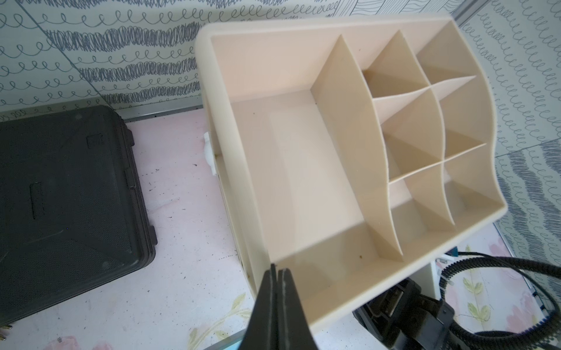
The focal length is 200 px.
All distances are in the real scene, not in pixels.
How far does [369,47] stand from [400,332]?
0.247 m

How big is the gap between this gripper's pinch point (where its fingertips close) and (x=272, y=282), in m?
0.014

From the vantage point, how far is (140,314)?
0.284m

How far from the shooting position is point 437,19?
16.8cm

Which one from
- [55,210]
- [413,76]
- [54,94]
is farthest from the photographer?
[54,94]

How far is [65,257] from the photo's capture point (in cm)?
23.2

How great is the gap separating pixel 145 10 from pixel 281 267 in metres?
0.321

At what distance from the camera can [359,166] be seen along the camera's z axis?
6.35 inches

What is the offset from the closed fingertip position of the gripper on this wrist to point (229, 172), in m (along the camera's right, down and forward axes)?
(-0.025, -0.049, 0.009)

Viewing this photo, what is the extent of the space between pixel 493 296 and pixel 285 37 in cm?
65.5

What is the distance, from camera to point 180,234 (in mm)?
324

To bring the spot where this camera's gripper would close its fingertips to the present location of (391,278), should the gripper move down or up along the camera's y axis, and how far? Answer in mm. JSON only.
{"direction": "down", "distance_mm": 23}

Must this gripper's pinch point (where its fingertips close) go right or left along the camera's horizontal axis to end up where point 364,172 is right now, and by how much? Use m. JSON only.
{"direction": "right", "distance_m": 0.070}

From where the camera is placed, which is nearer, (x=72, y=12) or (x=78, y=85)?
(x=72, y=12)

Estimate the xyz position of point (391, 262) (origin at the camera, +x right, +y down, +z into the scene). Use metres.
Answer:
(0.091, 0.068, 0.156)

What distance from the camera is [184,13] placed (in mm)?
265

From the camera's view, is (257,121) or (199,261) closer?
(257,121)

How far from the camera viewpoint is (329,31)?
0.139 metres

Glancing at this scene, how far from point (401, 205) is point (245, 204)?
0.159 metres

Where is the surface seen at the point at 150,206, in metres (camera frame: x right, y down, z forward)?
(-0.208, 0.057, 0.325)

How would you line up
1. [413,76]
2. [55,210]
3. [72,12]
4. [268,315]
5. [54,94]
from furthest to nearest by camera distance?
1. [54,94]
2. [55,210]
3. [72,12]
4. [413,76]
5. [268,315]

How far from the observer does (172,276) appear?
306mm

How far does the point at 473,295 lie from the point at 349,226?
1.593ft

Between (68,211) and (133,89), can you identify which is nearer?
(68,211)

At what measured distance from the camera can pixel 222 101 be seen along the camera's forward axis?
10.6cm

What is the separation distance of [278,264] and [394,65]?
185mm

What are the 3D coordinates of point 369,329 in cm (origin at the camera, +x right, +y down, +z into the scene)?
(9.5, 15.4, 20.2)
